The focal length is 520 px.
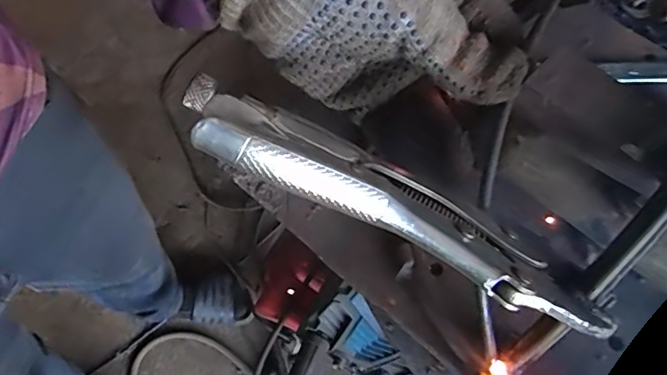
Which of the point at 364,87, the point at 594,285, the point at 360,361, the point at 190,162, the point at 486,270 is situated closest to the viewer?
the point at 486,270

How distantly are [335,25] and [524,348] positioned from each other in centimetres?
16.2

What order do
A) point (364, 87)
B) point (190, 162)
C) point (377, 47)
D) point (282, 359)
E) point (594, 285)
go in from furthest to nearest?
point (190, 162) > point (282, 359) > point (364, 87) > point (377, 47) > point (594, 285)

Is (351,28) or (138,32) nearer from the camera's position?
(351,28)

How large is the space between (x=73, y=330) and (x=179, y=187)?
1.230 feet

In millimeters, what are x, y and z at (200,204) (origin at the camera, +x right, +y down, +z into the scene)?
(-309, 40, 1212)

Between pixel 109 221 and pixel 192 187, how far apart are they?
61.7 cm

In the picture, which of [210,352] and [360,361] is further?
[210,352]

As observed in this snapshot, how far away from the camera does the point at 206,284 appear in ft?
3.646

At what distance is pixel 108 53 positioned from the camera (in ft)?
4.509

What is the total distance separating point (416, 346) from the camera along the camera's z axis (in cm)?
28.9

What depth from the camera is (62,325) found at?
1.040 metres

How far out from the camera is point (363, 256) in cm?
28.1

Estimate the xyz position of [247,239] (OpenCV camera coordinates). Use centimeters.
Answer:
(-19.3, 11.7, 117.1)

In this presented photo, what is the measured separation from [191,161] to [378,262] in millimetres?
1051

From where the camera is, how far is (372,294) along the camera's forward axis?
0.274 meters

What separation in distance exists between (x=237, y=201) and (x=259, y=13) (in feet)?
3.297

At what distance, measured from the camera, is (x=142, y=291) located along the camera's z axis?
90.2 centimetres

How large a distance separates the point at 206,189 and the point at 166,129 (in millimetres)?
216

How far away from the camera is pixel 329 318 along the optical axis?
0.705 metres

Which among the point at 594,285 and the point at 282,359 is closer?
the point at 594,285

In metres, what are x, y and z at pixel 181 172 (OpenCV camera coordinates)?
(-0.366, -0.035, 1.256)

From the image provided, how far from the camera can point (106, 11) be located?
1.401 meters
